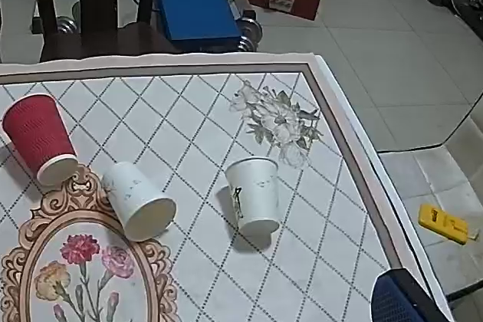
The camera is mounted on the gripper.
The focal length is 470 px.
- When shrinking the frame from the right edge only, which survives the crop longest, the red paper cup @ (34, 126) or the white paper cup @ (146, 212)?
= the red paper cup
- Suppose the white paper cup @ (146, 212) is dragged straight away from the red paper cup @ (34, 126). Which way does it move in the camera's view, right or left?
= right
